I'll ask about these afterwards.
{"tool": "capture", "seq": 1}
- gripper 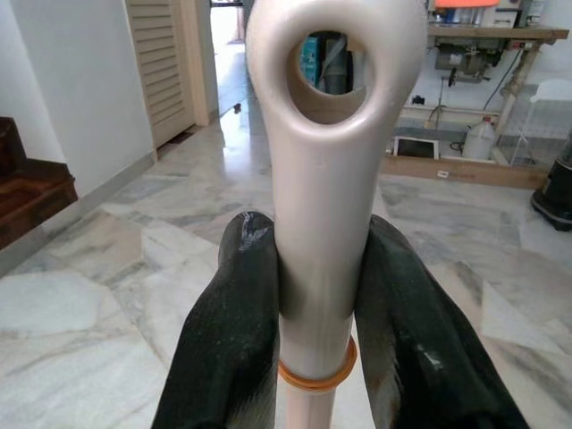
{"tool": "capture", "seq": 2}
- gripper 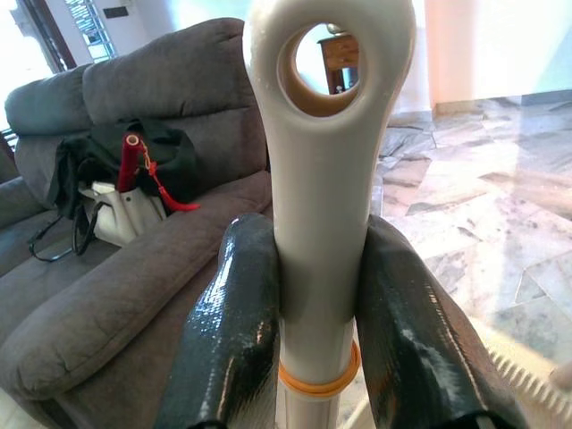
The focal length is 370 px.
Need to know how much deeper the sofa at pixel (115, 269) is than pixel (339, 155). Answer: My estimate is 65.0 cm.
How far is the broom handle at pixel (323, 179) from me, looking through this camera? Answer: Its depth is about 6.6 cm.
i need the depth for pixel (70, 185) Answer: It's roughly 98.1 cm from the lens.
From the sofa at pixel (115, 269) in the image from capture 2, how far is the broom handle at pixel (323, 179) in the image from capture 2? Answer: ~74.1 cm
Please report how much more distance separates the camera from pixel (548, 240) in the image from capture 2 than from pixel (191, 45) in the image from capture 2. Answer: Something like 32.9 cm.
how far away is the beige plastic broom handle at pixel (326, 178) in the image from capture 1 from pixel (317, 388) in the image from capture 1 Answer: Roughly 7.0 cm in a straight line.
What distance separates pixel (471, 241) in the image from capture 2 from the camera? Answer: I'd estimate 132.7 cm.
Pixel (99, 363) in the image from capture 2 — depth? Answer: Roughly 58.0 cm.
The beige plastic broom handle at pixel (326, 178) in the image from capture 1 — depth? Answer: Close to 6.6 cm.
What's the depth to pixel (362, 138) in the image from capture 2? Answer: It's roughly 6.4 cm from the lens.
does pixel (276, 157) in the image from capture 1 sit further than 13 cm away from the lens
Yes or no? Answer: no
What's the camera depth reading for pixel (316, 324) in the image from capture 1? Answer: The depth is 9.0 cm.
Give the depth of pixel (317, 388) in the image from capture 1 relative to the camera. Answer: Roughly 10.6 cm from the viewpoint.
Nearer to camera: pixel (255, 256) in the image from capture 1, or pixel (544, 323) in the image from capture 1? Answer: I'd say pixel (255, 256) in the image from capture 1.
